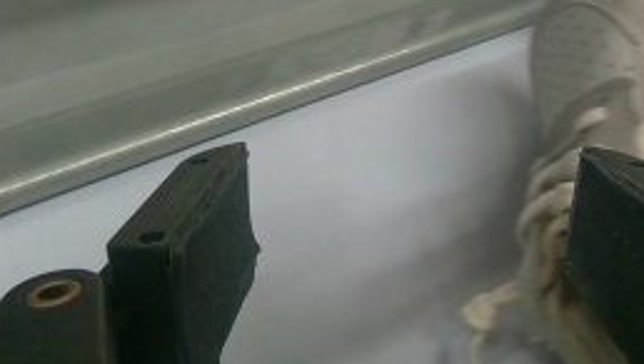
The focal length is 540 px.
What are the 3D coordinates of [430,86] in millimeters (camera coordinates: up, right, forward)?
(38, 43, 211)

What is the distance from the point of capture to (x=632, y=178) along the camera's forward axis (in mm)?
83

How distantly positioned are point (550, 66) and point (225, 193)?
12.2cm

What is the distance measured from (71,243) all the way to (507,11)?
0.644 ft

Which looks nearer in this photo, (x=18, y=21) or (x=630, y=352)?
(x=630, y=352)

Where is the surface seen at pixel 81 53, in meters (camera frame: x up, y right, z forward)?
(0.046, -0.086, 0.199)

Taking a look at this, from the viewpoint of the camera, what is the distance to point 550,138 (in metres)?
0.155

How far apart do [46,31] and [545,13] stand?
0.177m

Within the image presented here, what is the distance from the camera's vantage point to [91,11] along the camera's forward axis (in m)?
0.212

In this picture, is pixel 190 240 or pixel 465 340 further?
pixel 465 340

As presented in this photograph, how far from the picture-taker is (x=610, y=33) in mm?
147

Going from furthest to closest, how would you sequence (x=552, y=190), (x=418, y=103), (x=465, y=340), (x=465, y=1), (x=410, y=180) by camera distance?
(x=465, y=1) → (x=418, y=103) → (x=410, y=180) → (x=465, y=340) → (x=552, y=190)

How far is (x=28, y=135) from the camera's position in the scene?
0.175 metres

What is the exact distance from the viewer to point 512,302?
15.9 centimetres

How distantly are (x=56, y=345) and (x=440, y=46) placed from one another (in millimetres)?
191

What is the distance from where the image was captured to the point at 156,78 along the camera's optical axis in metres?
0.194

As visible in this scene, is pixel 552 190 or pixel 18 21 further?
pixel 18 21

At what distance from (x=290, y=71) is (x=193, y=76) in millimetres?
35

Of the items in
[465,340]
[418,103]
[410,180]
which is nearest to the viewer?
[465,340]

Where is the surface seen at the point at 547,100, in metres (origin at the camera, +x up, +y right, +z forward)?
(0.025, 0.070, 0.163)

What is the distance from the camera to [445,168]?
0.615ft

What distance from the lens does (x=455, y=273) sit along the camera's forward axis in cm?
16.5

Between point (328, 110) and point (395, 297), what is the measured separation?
0.075 metres
